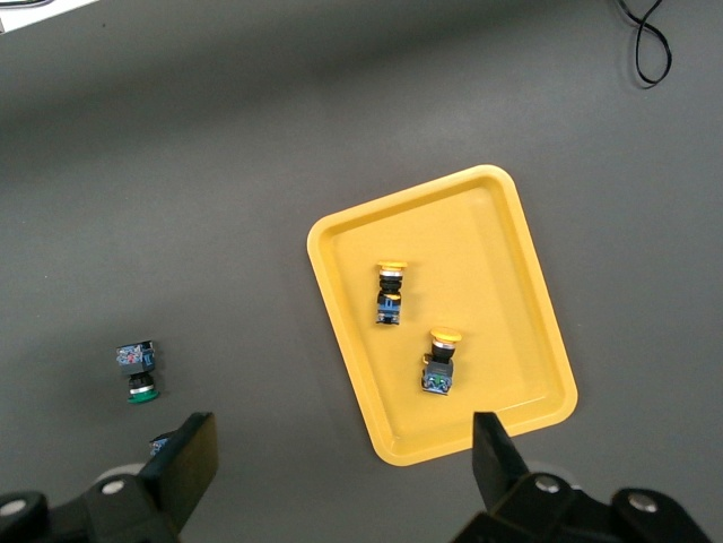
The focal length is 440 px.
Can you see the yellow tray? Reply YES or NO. YES
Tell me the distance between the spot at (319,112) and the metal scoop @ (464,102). not in frame
